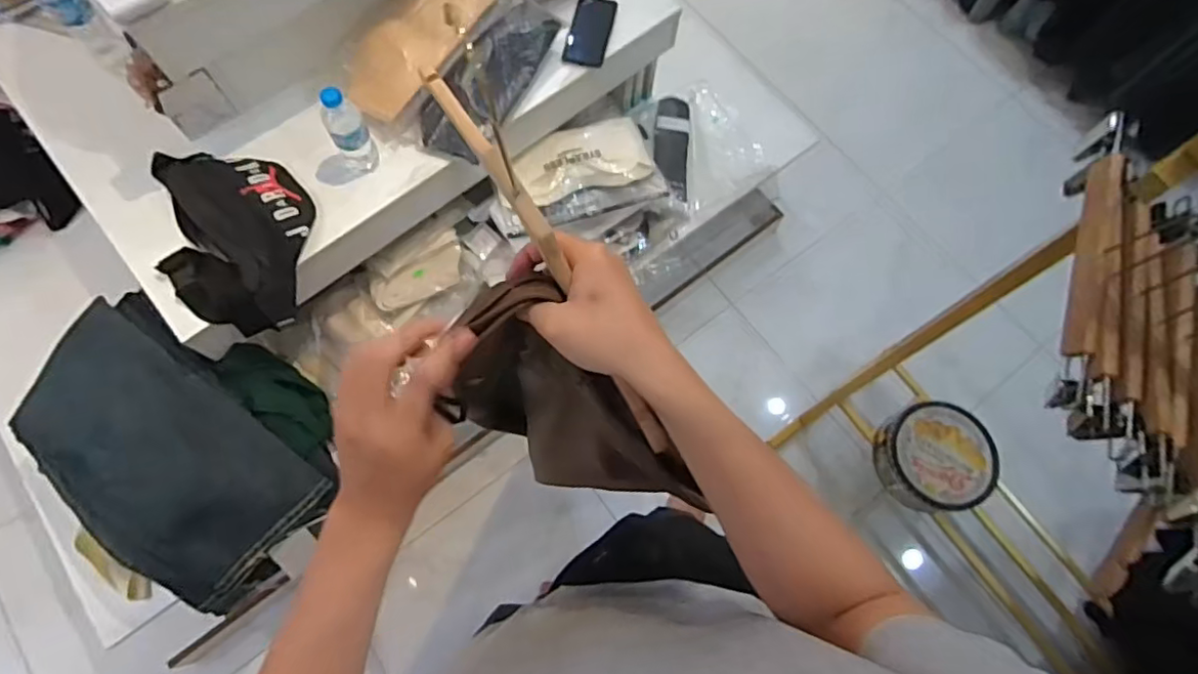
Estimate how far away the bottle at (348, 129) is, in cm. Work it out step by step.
Endpoints: (325, 87), (369, 171)
Actual size ≈ 15.5 cm
Size in the image = √((369 - 325)² + (171 - 87)²) = 95 px
Focal length ≈ 620 px
Distance from the camera = focal length × actual size / size in the image = 620 × 15.5 / 95 = 101.2 cm
